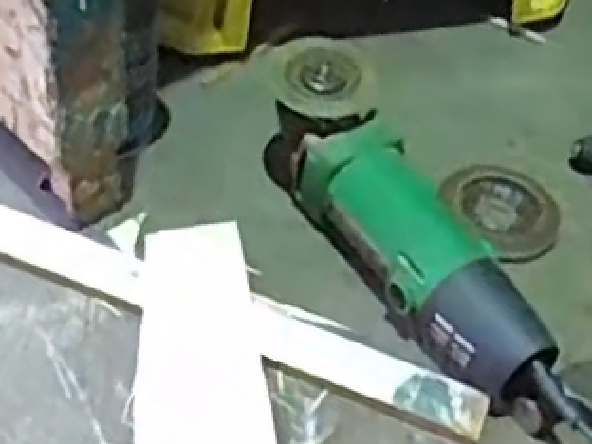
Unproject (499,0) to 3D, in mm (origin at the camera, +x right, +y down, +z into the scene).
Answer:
(164, -178, 924)

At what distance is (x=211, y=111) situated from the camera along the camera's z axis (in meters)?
0.839

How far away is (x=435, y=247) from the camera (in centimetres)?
69.3

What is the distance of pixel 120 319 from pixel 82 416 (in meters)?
0.067

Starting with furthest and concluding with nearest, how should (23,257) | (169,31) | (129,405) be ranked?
(169,31) → (23,257) → (129,405)

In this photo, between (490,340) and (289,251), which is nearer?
(490,340)

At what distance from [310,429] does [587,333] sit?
0.203 metres

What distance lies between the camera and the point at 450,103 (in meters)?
0.881

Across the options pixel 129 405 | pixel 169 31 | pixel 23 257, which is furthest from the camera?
pixel 169 31

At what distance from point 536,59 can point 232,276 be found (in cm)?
35.7

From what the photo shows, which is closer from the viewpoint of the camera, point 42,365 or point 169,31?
point 42,365

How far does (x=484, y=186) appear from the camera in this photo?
806 mm

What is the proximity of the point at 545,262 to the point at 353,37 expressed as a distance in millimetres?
267

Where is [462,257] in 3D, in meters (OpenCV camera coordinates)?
(0.098, 0.021, 0.690)

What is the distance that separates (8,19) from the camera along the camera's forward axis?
0.645m

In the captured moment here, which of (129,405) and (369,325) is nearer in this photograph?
(129,405)

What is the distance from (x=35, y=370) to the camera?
2.203 feet

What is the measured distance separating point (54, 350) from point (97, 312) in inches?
1.38

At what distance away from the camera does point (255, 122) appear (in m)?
0.838

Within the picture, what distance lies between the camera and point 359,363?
2.260ft

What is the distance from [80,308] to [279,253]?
13.5 centimetres

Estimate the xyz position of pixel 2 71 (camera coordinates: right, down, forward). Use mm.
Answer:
(-176, -90, 683)

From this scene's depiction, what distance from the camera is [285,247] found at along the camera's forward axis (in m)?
0.759
